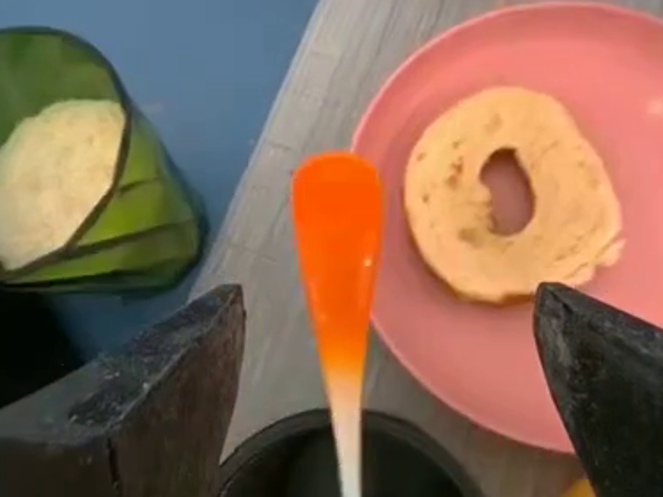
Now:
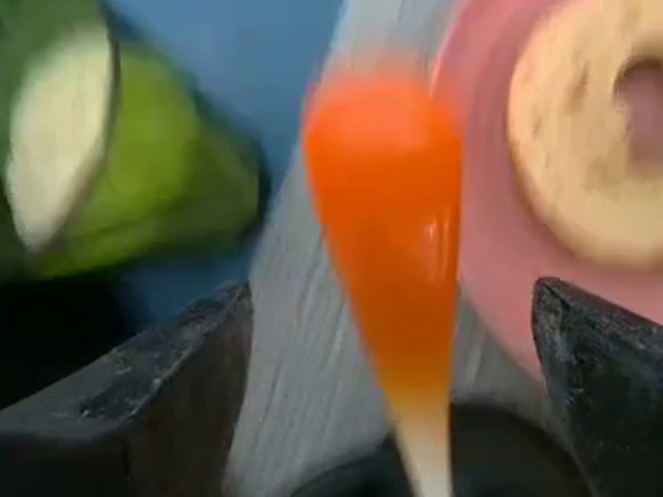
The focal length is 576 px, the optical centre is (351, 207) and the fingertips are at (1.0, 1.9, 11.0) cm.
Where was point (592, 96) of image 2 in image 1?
[465, 177]
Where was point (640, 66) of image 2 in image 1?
[499, 157]
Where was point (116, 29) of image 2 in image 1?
[118, 88]
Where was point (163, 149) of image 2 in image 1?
[145, 186]
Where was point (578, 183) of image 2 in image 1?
[453, 242]
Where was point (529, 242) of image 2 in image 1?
[417, 286]
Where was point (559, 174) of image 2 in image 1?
[440, 235]
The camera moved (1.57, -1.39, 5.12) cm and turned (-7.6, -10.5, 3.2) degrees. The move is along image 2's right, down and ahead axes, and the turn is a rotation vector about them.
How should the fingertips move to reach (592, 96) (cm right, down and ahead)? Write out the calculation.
In image 1: (465, 177)
Lens distortion: small, but the shift is too small to rely on once the turn is undone
Depth by eye ≈ 18.5 cm
Right of the camera = (x − centre x) × depth / focal length = (592 − 351) × 18.5 / 576 = 7.7 cm
Down from the camera = (y − centre y) × depth / focal length = (96 − 207) × 18.5 / 576 = -3.6 cm
Offset = (right, down, depth) − fingertips = (7.7, -3.6, 18.5) − (1.0, 1.9, 11.0) = (6.7, -5.5, 7.5) cm
Between the fingers? no
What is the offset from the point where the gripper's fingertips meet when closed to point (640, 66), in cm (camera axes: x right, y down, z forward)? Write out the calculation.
In image 1: (499, 157)
Lens distortion: small, but the shift is too small to rely on once the turn is undone
Depth by eye ≈ 19.2 cm
Right of the camera = (x − centre x) × depth / focal length = (640 − 351) × 19.2 / 576 = 9.6 cm
Down from the camera = (y − centre y) × depth / focal length = (66 − 207) × 19.2 / 576 = -4.7 cm
Offset = (right, down, depth) − fingertips = (9.6, -4.7, 19.2) − (1.0, 1.9, 11.0) = (8.6, -6.6, 8.2) cm
Between the fingers? no
